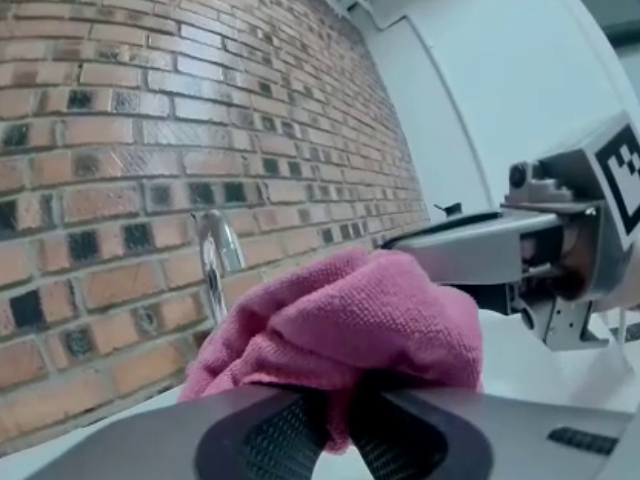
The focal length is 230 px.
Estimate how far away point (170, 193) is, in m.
0.331
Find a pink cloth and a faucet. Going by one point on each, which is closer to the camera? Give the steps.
Pink cloth: at (356, 311), depth ~ 8.1 cm
Faucet: at (219, 246), depth ~ 20.0 cm
Depths: 8.1 < 20.0
Closer to the camera: pink cloth
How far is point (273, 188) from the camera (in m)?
0.505
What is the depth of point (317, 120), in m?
0.693
